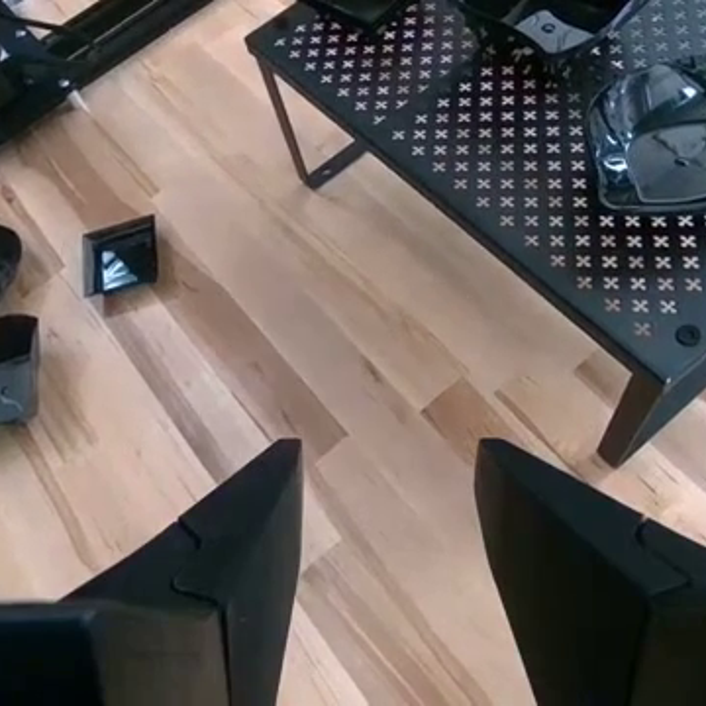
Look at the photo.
**Tool tip moves 8 centimeters along its heading. Still short of the black perforated stand near [675, 285] afterwards?**
yes

**Sideways move to line up with the black perforated stand near [675, 285], please. (Unit: centimetres) Use a full sentence.**
The side offset from the fingertips to the black perforated stand near [675, 285] works out to 13.6 centimeters to the right.

